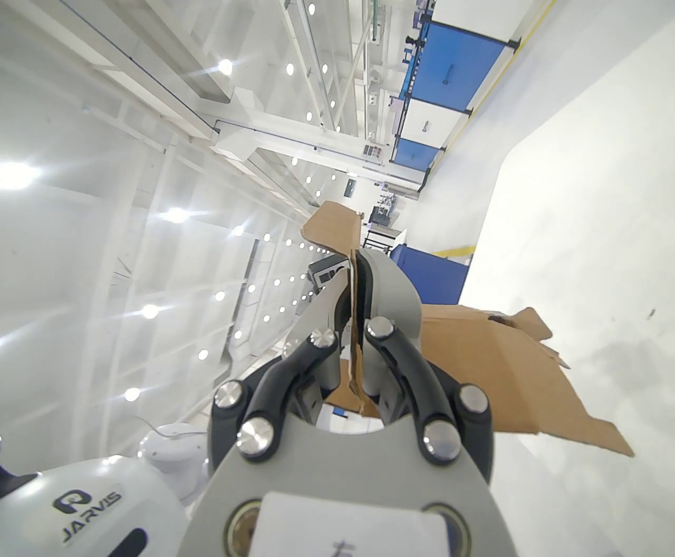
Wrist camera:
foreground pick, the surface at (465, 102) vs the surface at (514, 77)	The surface at (514, 77).
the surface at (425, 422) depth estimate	0.06 m.
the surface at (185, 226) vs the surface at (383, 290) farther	The surface at (185, 226).
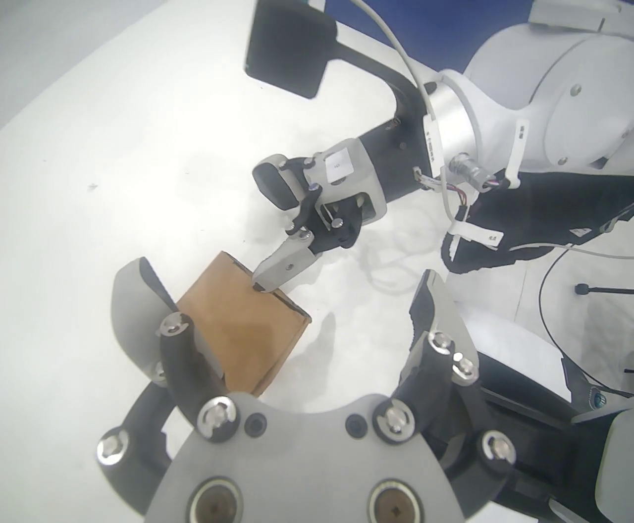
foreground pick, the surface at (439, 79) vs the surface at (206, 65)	The surface at (439, 79).
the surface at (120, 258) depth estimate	0.24 m.
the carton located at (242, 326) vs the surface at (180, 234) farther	The surface at (180, 234).
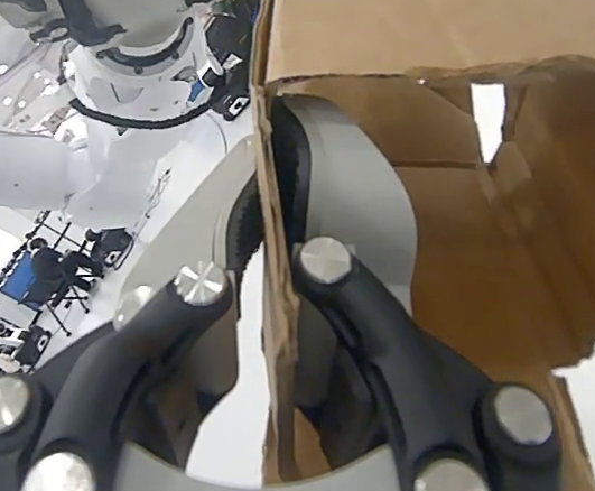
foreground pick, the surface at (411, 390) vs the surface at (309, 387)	The surface at (411, 390).
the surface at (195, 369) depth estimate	0.09 m.
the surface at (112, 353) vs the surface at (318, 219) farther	The surface at (318, 219).
